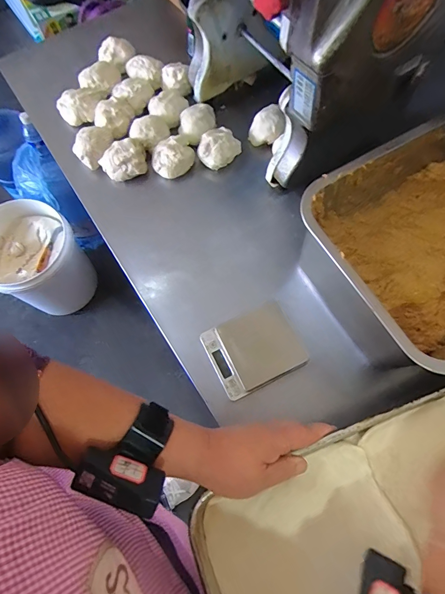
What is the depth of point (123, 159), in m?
0.58
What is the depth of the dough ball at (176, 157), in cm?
60.3
